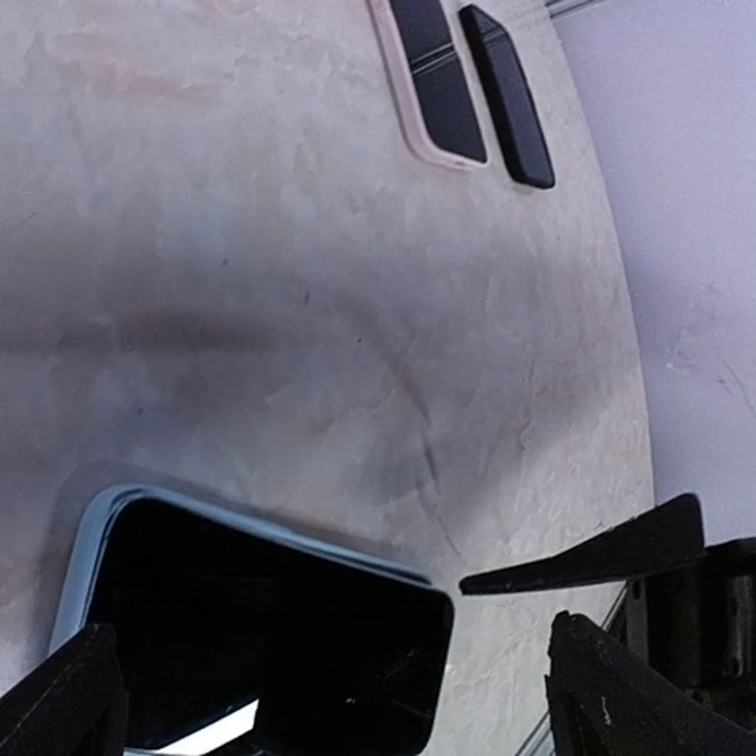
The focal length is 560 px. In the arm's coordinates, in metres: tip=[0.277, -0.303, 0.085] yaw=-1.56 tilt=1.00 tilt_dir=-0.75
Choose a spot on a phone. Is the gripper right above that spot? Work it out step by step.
Phone: pixel (265, 633)
Spot straight below the gripper: (166, 606)
Offset right in the image ≈ 0.038 m
Offset up in the image ≈ -0.015 m
Image right, in the arm's axes = (cos(yaw), sin(yaw)) = (cos(-1.56), sin(-1.56)) = (0.011, -1.000)
Image up, in the arm's axes = (-sin(yaw), cos(yaw)) = (1.000, 0.011)
Move = offset right * image right + offset up * image up = 0.038 * (0.011, -1.000) + (-0.015) * (1.000, 0.011) = (-0.015, -0.038) m
New position = tip + move = (0.277, -0.303) + (-0.015, -0.038) = (0.262, -0.341) m
Length of the move = sqrt((-0.015)^2 + (-0.038)^2) = 0.041 m
Lined up (within 0.02 m)? 0.041 >= 0.02, so no
